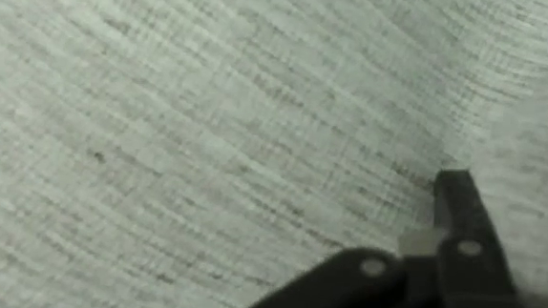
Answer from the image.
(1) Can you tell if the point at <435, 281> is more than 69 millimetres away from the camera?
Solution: yes
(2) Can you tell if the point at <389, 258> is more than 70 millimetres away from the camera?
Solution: yes
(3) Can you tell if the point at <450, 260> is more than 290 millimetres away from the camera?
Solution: no
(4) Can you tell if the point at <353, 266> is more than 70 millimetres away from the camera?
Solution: yes
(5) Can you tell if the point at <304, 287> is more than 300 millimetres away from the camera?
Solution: no
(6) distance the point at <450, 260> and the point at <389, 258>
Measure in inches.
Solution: around 0.4 inches
